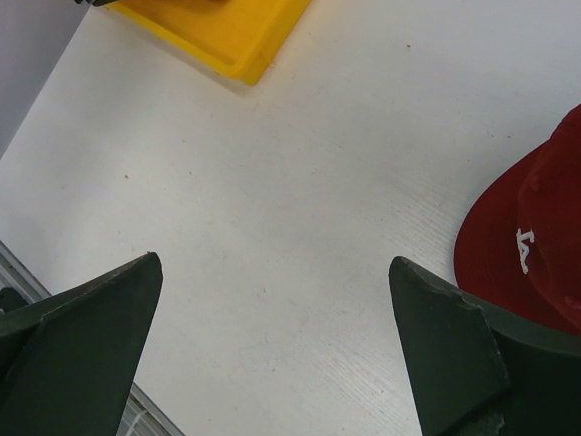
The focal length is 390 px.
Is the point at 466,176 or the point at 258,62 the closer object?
the point at 466,176

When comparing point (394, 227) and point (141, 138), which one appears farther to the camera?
point (141, 138)

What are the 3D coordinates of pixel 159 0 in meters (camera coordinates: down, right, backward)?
(-0.328, -0.198, -0.588)

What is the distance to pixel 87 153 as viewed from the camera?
59.2 centimetres

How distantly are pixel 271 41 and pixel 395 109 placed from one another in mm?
172

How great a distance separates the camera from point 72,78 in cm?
62.9

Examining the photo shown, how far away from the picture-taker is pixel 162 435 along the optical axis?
1.572 ft

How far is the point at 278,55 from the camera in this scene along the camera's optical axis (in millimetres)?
507

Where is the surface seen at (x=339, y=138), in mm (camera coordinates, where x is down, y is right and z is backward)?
(-93, 58, -462)

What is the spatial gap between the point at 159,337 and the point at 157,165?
0.759 feet

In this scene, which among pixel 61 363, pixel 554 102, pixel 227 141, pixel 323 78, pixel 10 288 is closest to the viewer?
pixel 61 363

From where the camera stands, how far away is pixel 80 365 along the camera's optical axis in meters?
0.093

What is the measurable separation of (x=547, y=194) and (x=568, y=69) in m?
0.261

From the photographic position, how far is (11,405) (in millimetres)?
70

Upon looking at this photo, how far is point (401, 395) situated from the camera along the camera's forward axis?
397 millimetres

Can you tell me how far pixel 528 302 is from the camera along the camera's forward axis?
0.969ft

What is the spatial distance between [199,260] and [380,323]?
0.770 ft

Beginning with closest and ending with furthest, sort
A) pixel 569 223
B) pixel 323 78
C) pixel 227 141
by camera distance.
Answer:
pixel 569 223 < pixel 323 78 < pixel 227 141

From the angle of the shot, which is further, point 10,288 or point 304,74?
point 10,288

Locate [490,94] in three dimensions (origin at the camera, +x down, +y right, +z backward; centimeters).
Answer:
(-13.1, 21.3, -41.4)

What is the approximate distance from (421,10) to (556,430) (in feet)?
1.614

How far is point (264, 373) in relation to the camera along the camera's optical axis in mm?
448

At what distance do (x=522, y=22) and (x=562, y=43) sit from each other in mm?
46
